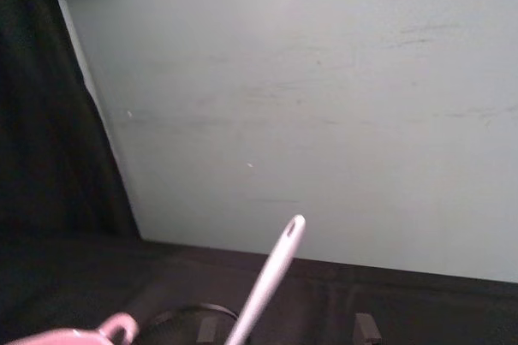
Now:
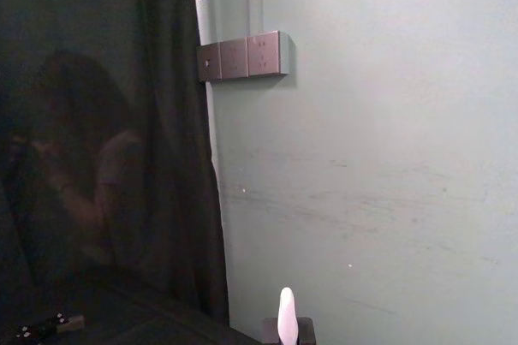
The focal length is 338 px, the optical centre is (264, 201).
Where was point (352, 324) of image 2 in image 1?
[263, 224]
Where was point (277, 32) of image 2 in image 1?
out of view
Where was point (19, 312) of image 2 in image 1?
out of view
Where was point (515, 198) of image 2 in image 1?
[378, 56]
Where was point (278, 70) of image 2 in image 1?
out of view
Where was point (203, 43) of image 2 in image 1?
out of view
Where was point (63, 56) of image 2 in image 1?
out of view
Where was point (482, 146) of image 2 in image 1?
[343, 9]
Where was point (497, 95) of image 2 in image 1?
out of view
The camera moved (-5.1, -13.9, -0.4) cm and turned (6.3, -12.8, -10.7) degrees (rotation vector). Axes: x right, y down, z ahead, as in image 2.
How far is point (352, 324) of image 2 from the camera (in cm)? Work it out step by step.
In image 1: (263, 224)
Lens distortion: small
With the camera's turn undone = (263, 224) rotated by (-6.3, 12.8, 10.7) degrees = (332, 269)
Shift in y = 269 - 324 = -55 px
Pixels from centre = 269 - 201 = 68 px
Depth = (focal length × move down - pixels from centre × move ahead) / shift = (338 × (-13.9) - 68 × (-0.4)) / (-55) = (-4698.2 - (-27.2)) / (-55) = -4671 / (-55) = 84.9 cm
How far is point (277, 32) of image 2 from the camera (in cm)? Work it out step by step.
In image 1: out of view, so can't triangulate
Estimated depth ≈ 72.1 cm
